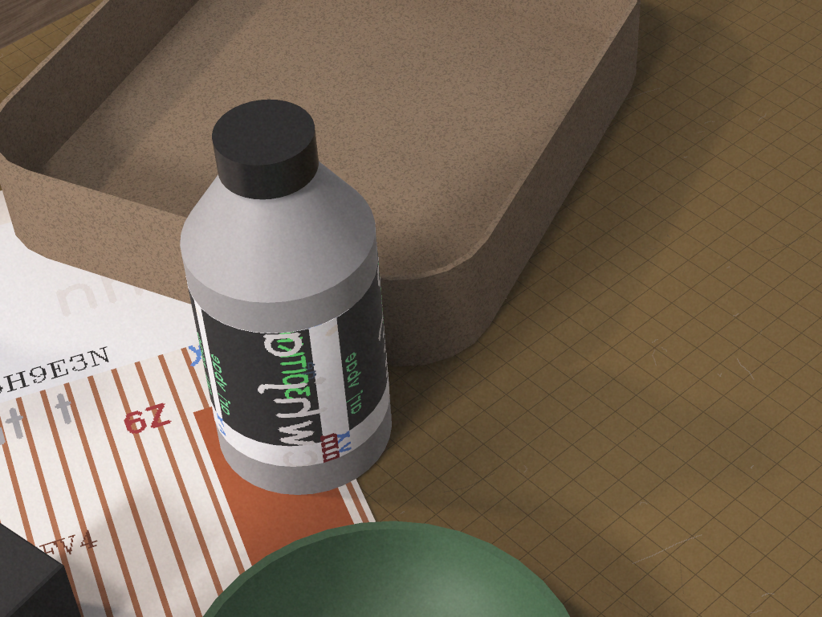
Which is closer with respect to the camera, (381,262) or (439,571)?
(439,571)

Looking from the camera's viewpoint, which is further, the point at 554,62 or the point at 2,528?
the point at 554,62

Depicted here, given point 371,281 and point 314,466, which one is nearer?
point 371,281

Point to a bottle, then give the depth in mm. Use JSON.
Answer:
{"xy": [287, 306], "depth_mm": 485}

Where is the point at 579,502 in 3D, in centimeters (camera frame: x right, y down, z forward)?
(5.6, 6.4, 54.2)

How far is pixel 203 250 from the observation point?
1.606 feet

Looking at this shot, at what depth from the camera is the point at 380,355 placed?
20.90 inches

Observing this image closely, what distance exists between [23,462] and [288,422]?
0.104 metres

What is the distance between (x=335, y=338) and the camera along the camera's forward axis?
0.502 metres

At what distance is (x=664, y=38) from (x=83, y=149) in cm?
25.5

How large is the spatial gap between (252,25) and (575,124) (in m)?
0.178

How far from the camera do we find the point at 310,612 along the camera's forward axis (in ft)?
1.645

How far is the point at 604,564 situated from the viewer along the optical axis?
0.524 m

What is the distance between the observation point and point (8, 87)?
2.348ft

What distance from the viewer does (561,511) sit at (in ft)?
1.772

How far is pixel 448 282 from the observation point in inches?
22.13

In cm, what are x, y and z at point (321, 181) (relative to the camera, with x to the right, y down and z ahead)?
(-2.7, -3.8, 48.7)

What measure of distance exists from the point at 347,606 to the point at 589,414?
0.118 meters
